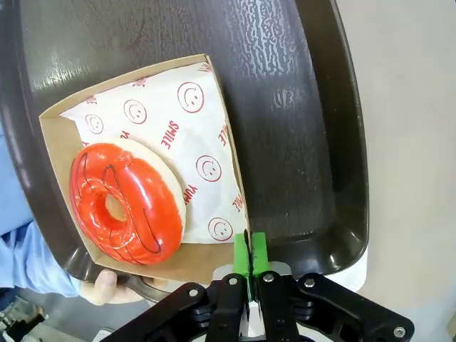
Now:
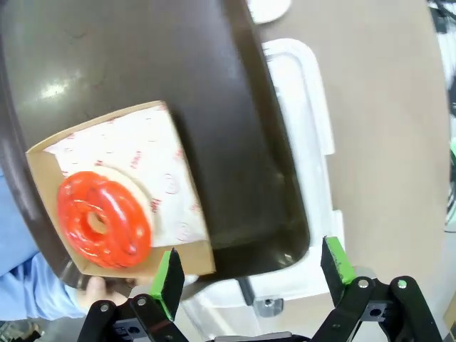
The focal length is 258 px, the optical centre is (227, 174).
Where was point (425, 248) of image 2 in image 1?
[442, 257]
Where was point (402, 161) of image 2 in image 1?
[429, 168]
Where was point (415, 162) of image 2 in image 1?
[442, 171]
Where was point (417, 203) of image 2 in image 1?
[440, 212]
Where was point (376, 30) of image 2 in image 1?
[412, 33]
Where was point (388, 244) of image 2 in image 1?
[408, 251]
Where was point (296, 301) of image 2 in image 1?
hidden
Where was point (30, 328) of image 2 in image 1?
[34, 312]
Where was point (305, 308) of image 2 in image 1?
hidden
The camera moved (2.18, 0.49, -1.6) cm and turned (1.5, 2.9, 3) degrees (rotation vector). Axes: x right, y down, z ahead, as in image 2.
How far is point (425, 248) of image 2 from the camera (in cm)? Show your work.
Match in image 1: (442, 257)
Lens distortion: too large to triangulate
Depth: about 41.9 cm
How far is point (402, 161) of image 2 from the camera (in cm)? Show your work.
Match in image 1: (429, 168)
Lens distortion: too large to triangulate
Depth: about 37.3 cm
